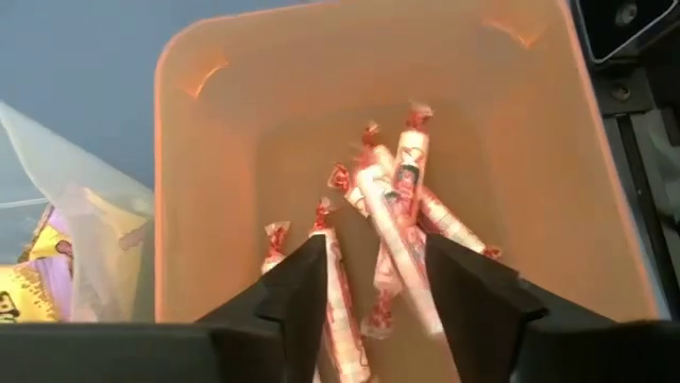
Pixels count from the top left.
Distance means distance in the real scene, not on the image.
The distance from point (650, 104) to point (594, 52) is 33 millimeters.
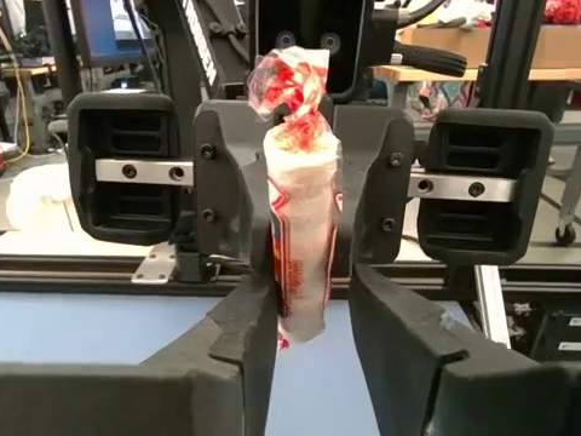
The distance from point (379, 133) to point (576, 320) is 554 millimeters.
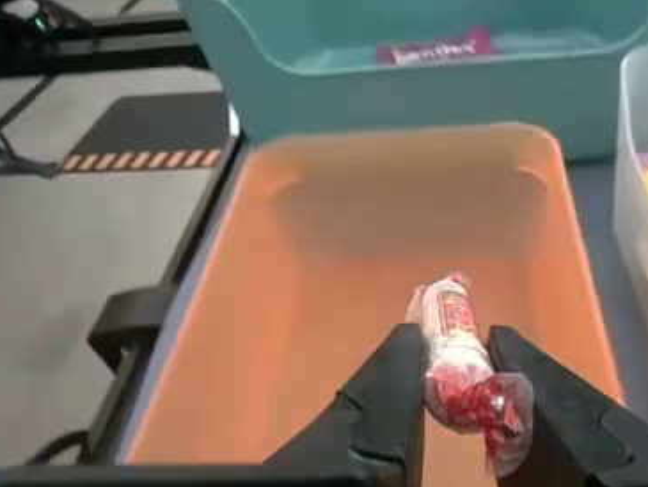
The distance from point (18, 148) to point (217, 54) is 2180 millimeters.
